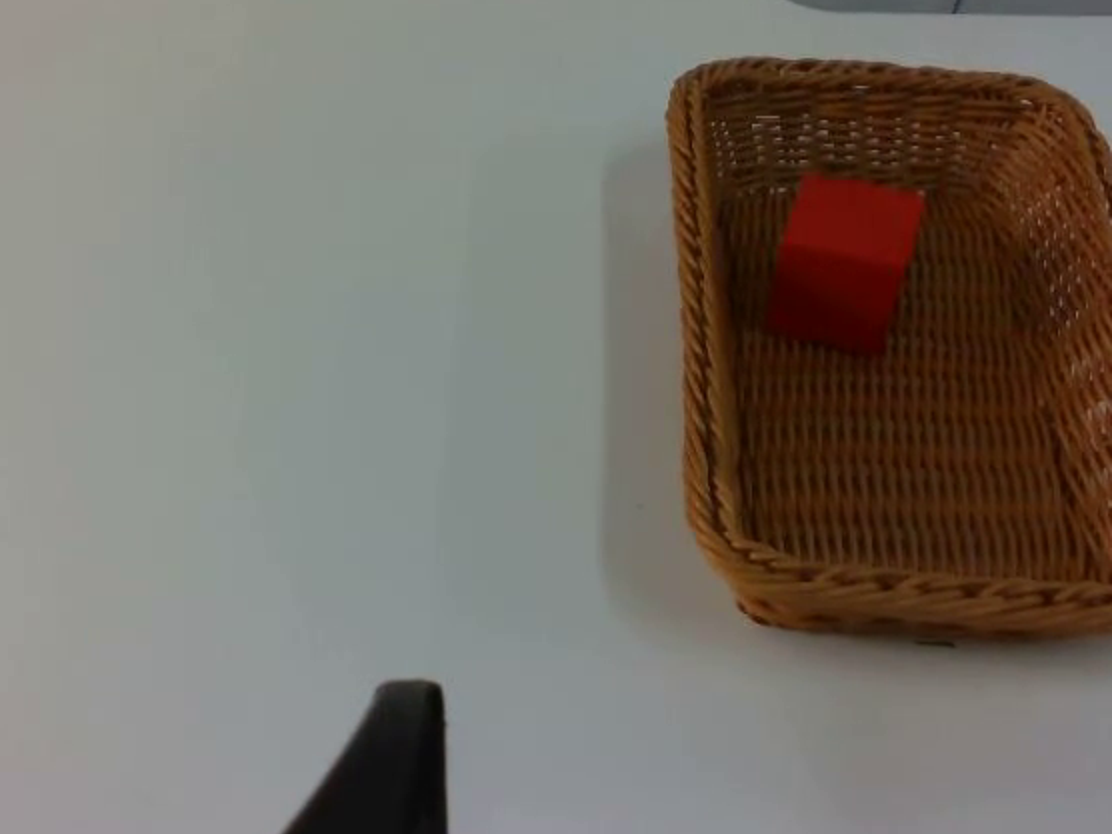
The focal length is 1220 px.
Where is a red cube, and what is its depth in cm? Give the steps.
Pixel: (853, 229)
Opposite edges: (824, 343), (862, 180)
Span in pixels = √((862 - 824)² + (343 - 180)²) = 167 px
Physical span ≈ 6.9 cm
Distance from the camera = focal length · physical span / span in pixels = 1220 · 6.9 / 167 = 50.4 cm
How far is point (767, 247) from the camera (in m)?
0.568
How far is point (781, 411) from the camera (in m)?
0.503
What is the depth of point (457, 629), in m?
0.449
